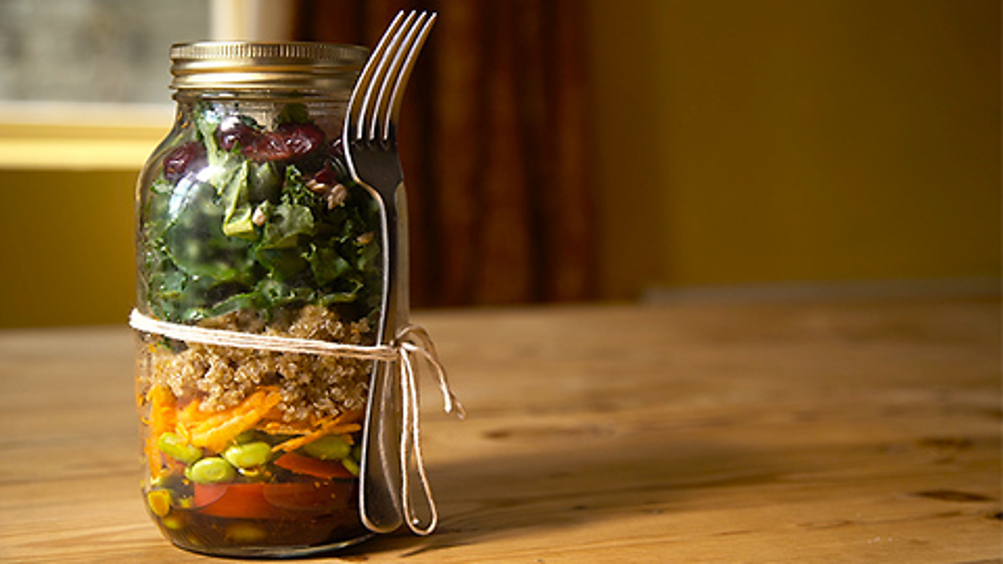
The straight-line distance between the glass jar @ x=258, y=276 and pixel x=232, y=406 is 1.8 inches.
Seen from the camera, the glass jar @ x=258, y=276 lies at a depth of 23.9 inches.
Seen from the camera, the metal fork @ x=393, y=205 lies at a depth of 24.7 inches.
